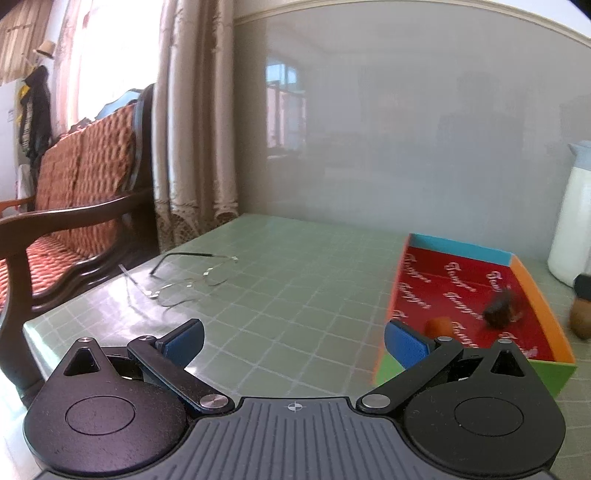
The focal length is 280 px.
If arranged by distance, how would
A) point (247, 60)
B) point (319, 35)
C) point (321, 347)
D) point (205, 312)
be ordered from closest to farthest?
1. point (321, 347)
2. point (205, 312)
3. point (319, 35)
4. point (247, 60)

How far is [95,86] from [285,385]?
1.725m

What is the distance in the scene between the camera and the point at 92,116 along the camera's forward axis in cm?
88.1

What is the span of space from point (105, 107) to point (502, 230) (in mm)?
1350

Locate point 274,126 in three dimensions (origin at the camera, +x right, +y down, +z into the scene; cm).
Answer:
(-4.8, -31.0, 61.0)

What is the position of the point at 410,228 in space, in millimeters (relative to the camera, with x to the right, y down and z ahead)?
(246, -59, 552)

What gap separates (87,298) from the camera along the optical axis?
29.1 centimetres

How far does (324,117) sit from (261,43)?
0.909ft

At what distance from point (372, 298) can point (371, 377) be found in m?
0.128

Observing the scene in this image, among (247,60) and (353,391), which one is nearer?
(353,391)

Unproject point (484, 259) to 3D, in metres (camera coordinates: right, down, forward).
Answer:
(0.272, 0.005, 0.330)

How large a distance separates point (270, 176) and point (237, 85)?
269 mm

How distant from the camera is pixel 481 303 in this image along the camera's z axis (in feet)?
0.975

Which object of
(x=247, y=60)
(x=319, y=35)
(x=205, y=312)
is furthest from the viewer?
(x=247, y=60)

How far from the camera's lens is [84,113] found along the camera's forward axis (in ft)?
3.674

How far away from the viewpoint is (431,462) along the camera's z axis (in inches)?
1.52

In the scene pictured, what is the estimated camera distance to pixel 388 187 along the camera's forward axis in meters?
0.546

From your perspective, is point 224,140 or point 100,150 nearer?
point 224,140

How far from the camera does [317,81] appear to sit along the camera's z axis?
528 millimetres

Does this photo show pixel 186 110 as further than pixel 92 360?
Yes

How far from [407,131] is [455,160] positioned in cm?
11.3

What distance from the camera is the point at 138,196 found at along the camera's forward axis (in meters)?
0.643

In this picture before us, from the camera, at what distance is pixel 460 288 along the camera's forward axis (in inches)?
13.22
